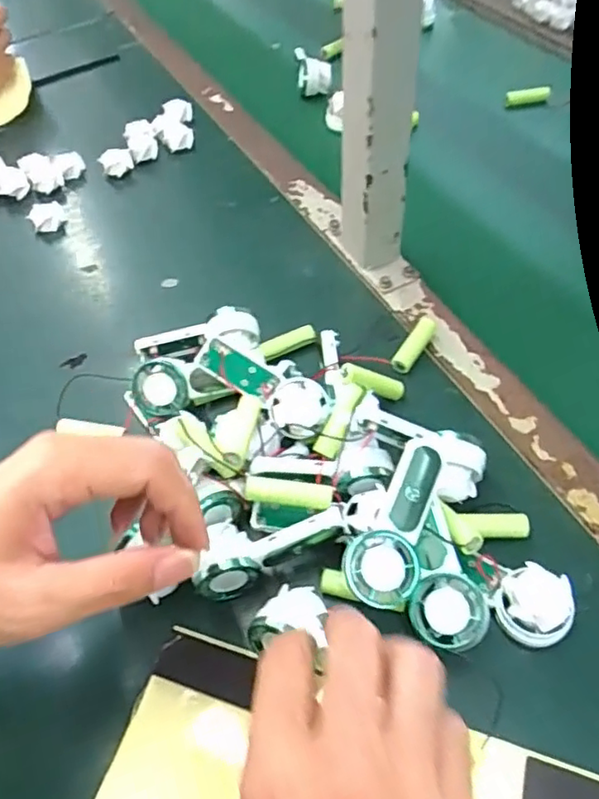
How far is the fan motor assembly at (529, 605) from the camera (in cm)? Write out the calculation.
Edge pixels: (533, 562), (533, 649)
True span ≈ 4.9 cm
Apparent span = 649 − 562 = 87 px
Focal length ≈ 610 px
Distance = focal length × true span / apparent span = 610 × 4.9 / 87 = 34.4 cm
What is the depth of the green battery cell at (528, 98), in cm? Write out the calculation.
Edge pixels: (504, 101), (550, 94)
True span ≈ 5.4 cm
Apparent span = √((550 − 504)² + (101 − 94)²) = 47 px
Distance = focal length × true span / apparent span = 610 × 5.4 / 47 = 70.1 cm
